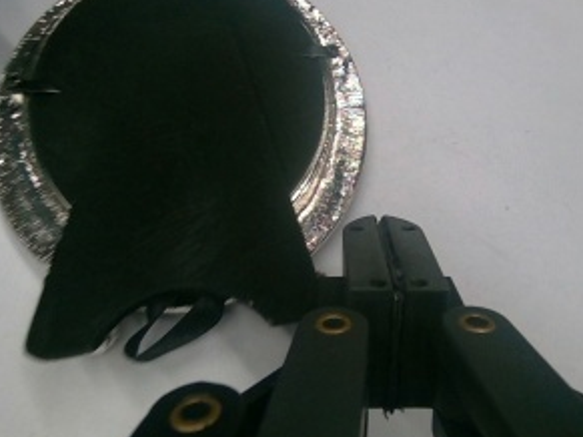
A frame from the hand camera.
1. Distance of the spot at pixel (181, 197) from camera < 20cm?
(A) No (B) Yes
(B) Yes
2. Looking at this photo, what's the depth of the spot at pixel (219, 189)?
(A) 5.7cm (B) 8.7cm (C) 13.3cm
(C) 13.3cm
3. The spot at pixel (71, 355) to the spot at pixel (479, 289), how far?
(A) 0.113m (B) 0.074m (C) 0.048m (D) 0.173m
(A) 0.113m
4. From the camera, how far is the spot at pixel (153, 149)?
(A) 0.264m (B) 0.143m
(B) 0.143m
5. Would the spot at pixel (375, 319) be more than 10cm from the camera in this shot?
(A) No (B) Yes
(A) No
